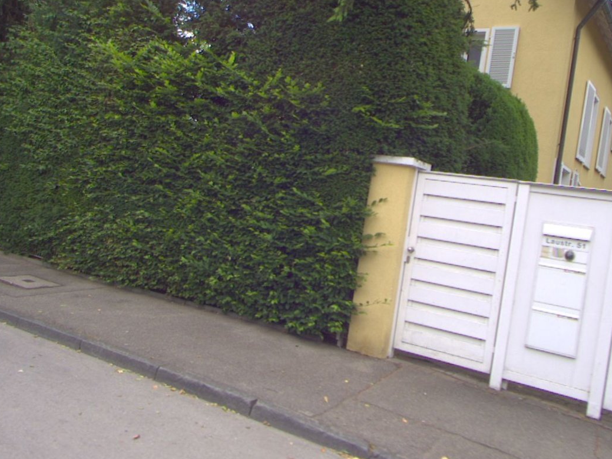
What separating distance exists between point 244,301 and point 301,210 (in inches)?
54.3

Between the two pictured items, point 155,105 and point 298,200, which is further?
point 155,105

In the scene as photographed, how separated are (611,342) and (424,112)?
271 centimetres

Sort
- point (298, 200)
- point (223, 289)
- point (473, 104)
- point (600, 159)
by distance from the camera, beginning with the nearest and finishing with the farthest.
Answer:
point (298, 200) < point (223, 289) < point (473, 104) < point (600, 159)

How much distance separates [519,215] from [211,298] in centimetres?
374

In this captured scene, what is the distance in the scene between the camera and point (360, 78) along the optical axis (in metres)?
5.97

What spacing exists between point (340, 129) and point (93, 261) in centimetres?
426

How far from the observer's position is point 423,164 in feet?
19.5

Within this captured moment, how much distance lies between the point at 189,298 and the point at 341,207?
2.43 metres

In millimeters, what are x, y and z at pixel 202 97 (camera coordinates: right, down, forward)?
(-1291, -1586, 7252)

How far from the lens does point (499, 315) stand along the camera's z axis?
18.2 ft

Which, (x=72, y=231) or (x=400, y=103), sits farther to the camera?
(x=72, y=231)

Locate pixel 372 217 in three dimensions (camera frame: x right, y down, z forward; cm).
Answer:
(70, -12, 610)

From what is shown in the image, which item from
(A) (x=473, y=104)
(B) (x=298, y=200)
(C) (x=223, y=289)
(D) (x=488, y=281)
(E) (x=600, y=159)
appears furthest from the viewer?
(E) (x=600, y=159)

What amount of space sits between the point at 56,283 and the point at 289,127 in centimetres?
386

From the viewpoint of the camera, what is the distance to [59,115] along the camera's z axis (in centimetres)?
855

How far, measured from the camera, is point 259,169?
656 centimetres

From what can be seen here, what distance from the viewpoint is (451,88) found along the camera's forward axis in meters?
6.50

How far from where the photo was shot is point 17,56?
9.76 m

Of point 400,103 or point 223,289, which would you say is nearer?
point 400,103

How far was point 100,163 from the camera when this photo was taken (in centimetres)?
809

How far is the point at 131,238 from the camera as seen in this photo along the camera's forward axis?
7807 millimetres

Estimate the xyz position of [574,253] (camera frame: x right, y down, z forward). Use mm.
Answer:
(2395, 199, 5159)
